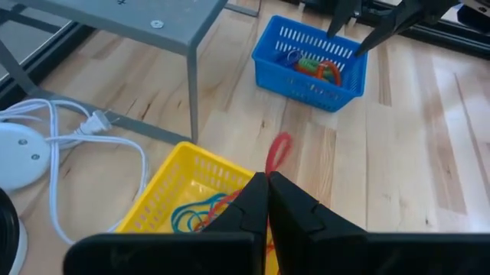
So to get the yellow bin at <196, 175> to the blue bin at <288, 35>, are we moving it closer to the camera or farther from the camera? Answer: Farther
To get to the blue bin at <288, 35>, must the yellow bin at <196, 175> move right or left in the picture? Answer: Right
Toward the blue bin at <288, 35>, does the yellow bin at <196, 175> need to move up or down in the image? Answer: Up
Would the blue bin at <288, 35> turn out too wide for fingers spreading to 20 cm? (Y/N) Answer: N
